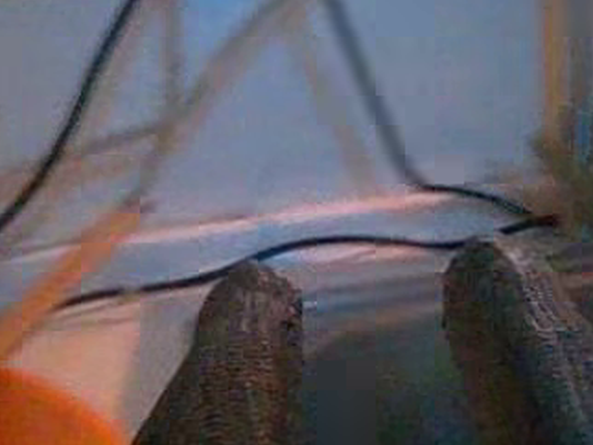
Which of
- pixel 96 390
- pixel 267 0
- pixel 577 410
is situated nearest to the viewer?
pixel 577 410

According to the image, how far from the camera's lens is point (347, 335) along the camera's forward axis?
1.330 ft

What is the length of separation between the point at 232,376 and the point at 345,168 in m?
0.423

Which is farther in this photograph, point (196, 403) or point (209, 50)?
point (209, 50)

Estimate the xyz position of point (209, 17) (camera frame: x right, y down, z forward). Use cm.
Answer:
(-5.2, -12.3, 45.3)

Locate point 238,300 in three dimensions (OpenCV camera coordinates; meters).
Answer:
(-0.007, 0.010, 0.090)

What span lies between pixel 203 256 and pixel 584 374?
42.5 centimetres

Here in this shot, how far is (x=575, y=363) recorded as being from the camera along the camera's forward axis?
0.070 m

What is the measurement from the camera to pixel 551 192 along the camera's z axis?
49.5 cm

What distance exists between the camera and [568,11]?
445mm

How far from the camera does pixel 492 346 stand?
8.3 centimetres

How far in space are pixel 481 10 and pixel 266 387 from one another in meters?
0.446

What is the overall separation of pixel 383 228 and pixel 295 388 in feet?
1.374

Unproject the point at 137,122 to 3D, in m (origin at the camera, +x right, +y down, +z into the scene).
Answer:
(-0.097, -0.061, 0.462)

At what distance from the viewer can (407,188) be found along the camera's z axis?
19.61 inches

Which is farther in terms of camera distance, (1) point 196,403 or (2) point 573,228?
(2) point 573,228

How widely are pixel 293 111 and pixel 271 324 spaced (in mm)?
399

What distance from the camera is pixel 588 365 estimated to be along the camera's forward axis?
6.9 centimetres

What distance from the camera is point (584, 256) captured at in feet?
1.504

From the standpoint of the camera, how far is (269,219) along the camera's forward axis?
494 millimetres

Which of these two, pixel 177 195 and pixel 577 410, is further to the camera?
pixel 177 195

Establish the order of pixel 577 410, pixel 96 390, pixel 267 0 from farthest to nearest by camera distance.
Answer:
pixel 267 0
pixel 96 390
pixel 577 410

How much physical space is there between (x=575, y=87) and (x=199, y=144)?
237 millimetres
